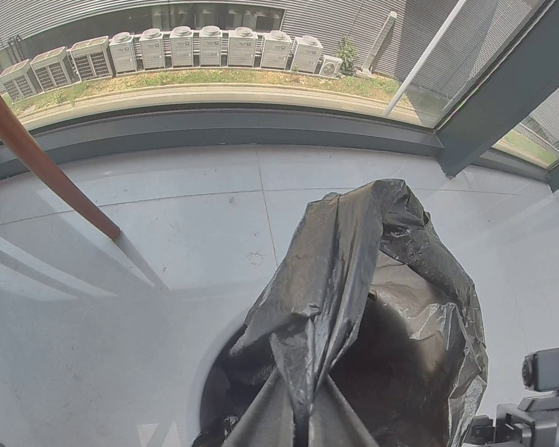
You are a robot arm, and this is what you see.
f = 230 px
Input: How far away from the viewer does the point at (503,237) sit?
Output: 660mm.
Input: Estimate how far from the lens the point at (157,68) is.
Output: 418mm.
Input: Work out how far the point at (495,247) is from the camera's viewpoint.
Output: 623mm.
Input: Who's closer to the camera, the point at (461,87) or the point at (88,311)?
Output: The point at (88,311).
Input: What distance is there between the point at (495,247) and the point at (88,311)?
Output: 1128mm.
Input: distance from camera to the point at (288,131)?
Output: 554mm.
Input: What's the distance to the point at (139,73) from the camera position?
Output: 413mm.
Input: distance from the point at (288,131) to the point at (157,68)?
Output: 322mm.
